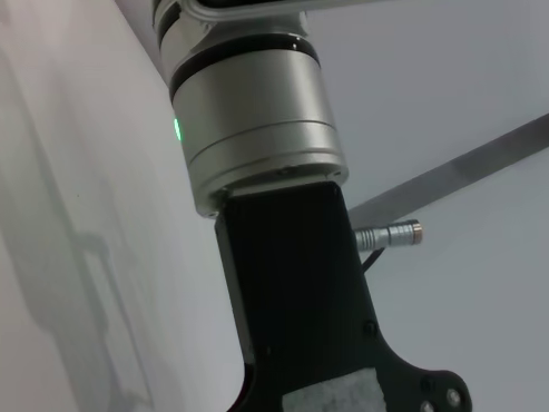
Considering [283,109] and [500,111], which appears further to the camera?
[500,111]

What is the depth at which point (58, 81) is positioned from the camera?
13.51 inches

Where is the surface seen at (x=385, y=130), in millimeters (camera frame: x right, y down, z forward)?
(147, -99, 899)

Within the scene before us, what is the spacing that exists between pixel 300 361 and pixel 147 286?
14.7 cm

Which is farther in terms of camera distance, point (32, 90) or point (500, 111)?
point (500, 111)

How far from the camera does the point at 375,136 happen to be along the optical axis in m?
0.90

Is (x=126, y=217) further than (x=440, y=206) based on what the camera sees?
No

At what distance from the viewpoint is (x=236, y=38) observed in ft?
0.70

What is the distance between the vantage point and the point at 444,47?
0.83 metres

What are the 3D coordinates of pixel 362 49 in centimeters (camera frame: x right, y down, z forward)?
(10.4, -18.5, 80.7)

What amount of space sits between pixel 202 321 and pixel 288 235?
0.669ft

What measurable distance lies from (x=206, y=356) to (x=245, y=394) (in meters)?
0.19

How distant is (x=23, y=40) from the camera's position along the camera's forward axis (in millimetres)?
320

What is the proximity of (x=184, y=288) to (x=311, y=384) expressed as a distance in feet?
0.70

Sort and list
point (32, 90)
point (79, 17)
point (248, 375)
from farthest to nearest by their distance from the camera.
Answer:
point (79, 17), point (32, 90), point (248, 375)

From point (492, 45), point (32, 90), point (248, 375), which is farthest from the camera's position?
point (492, 45)

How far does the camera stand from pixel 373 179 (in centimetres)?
95.7

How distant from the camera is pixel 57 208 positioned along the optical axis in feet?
0.86

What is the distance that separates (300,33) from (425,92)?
68.0cm

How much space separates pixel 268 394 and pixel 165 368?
11.7 centimetres

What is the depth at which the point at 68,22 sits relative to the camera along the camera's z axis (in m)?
0.43

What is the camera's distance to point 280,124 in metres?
0.21

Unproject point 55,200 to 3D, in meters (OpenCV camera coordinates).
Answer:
(-0.086, -0.002, 0.262)
